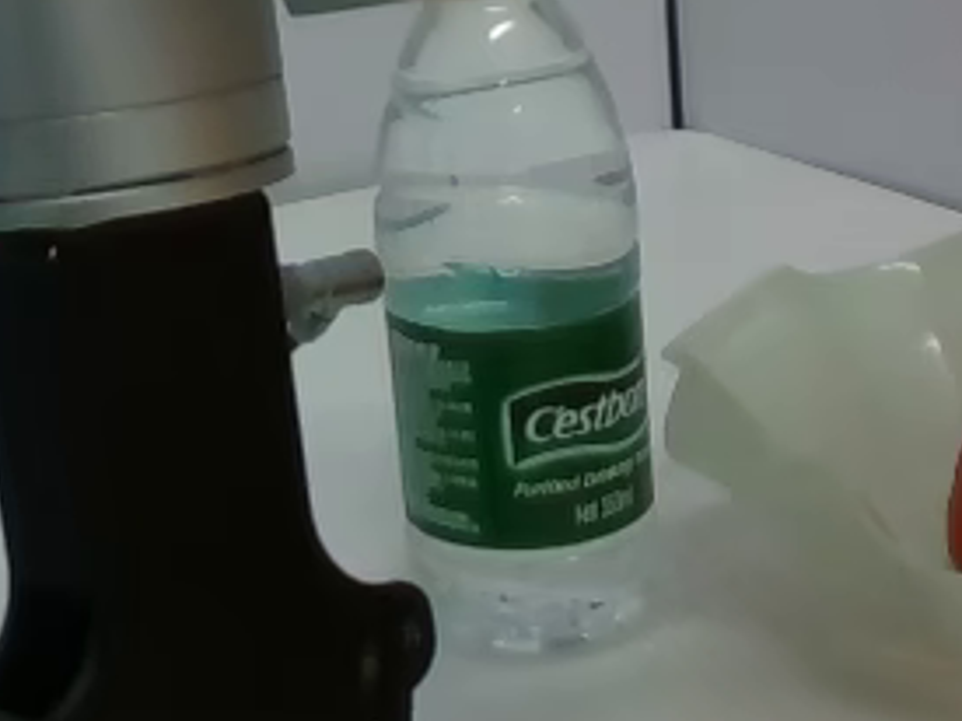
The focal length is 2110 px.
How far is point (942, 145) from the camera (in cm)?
80.6
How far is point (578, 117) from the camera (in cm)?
47.9
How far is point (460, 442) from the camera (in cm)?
49.0
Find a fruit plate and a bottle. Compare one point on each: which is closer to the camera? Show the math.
Fruit plate: at (827, 386), depth ≈ 55.2 cm
Bottle: at (508, 194), depth ≈ 47.6 cm
Comparison: 47.6 < 55.2
Answer: bottle
